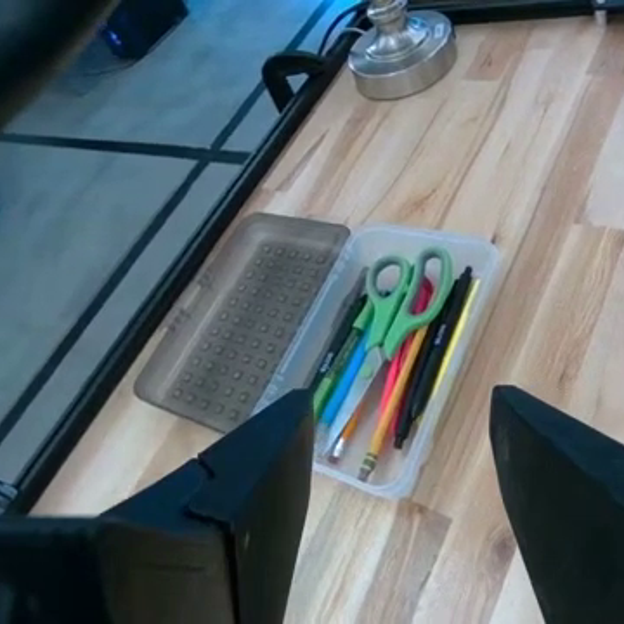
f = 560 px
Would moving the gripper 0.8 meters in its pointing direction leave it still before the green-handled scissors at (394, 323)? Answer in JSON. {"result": false}
